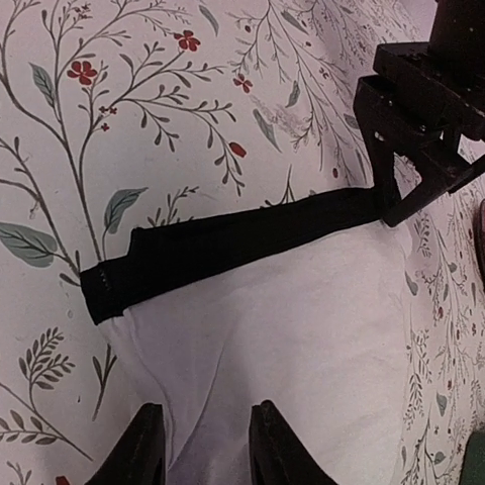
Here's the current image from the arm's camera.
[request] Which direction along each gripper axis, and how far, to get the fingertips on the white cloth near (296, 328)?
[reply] right 4.6 cm; down 2.4 cm; forward 6.9 cm
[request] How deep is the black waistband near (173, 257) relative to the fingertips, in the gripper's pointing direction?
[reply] 7.1 cm
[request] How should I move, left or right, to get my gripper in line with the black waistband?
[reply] left
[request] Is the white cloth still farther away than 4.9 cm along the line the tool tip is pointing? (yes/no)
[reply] yes
